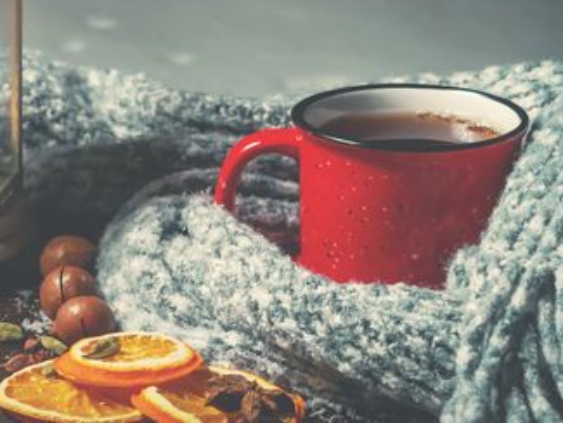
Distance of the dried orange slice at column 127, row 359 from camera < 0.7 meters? no
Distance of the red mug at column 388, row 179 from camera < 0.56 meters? no
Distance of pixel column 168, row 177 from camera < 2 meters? yes
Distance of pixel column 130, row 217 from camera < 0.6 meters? no
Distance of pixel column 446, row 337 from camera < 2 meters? yes
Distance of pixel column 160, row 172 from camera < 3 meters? yes
